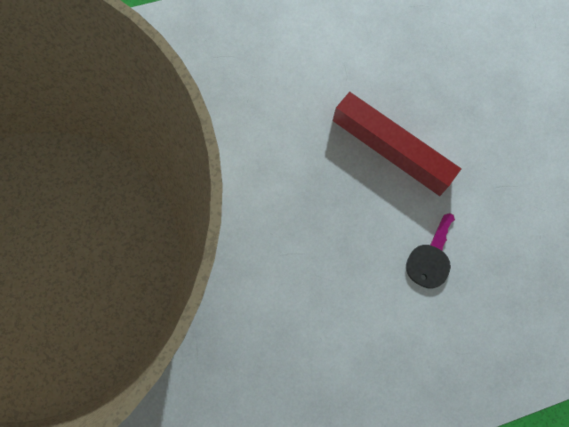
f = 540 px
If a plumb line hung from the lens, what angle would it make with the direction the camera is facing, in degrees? 18°
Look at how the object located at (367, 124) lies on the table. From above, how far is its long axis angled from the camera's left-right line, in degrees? 38°
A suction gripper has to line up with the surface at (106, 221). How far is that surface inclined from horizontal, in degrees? 0°
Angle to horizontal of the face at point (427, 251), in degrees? 0°
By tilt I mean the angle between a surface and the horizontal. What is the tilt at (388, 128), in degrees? 0°
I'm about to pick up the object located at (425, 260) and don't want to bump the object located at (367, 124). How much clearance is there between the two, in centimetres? 1.3 cm
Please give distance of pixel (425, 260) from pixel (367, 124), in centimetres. 9.6 cm
